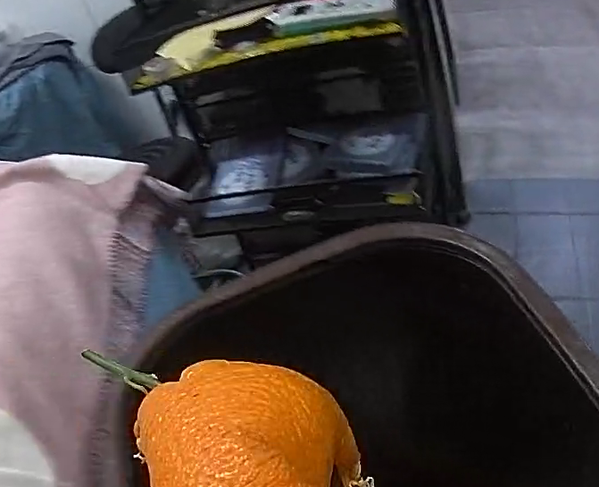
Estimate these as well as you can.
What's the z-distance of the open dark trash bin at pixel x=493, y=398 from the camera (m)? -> About 0.295 m.
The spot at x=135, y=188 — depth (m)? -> About 0.443 m.
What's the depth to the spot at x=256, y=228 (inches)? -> About 28.5 in.
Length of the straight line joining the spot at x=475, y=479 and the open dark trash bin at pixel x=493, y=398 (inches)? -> About 5.0 in.
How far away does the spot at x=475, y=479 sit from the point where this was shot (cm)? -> About 38.0 cm.
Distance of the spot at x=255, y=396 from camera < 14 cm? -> Yes.
